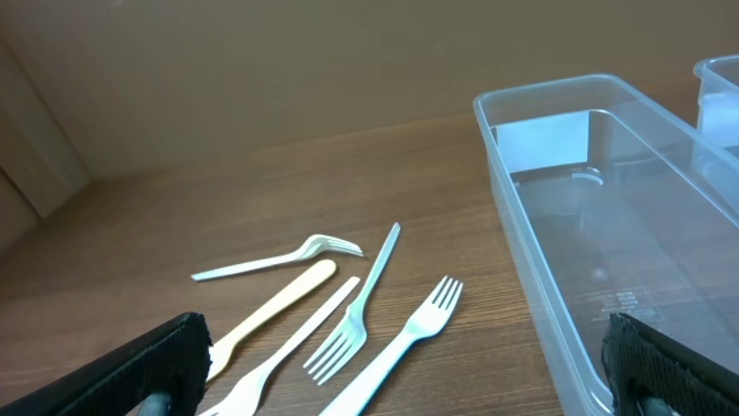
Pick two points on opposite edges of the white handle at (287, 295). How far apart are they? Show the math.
Real span ~ 10.6 cm
Opposite edges: (226, 342), (333, 262)
Span in pixels = sqrt((333 - 226)**2 + (342 - 262)**2) = 134 px
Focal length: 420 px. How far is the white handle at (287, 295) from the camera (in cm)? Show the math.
Distance from the camera = focal length * real span / span in pixels = 420 * 10.6 / 134 = 33.2 cm
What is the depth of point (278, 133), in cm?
62.2
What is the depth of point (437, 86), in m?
0.587
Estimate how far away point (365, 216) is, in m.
0.432
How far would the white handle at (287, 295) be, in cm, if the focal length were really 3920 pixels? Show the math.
Distance from the camera = focal length * real span / span in pixels = 3920 * 10.6 / 134 = 310.1 cm
